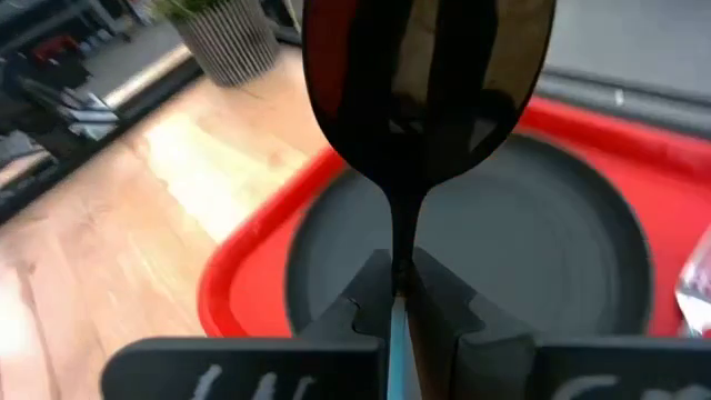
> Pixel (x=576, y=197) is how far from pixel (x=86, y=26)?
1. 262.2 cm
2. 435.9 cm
2
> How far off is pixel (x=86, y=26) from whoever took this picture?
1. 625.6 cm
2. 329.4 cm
2
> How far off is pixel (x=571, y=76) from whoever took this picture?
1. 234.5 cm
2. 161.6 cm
2
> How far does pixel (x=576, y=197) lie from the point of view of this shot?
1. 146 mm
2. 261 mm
2
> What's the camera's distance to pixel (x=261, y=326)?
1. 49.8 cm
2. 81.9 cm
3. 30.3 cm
3
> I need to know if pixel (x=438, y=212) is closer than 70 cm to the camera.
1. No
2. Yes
2
